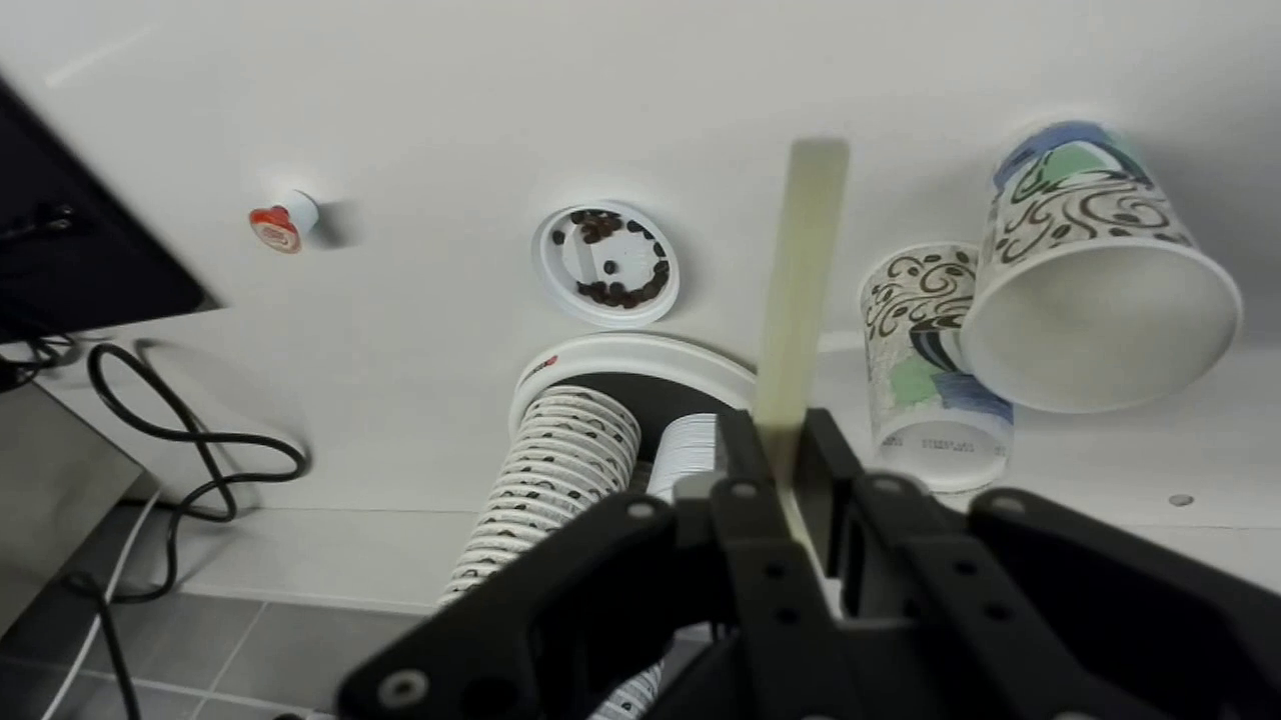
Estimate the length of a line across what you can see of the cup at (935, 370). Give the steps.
True size: about 13.2 cm
Opposite edges: (919, 246), (951, 492)
Size in pixels = sqrt((951 - 919)^2 + (492 - 246)^2) = 248 px
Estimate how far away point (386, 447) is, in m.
0.732
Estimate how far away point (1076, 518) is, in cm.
11.7
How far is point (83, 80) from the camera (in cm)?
46.1
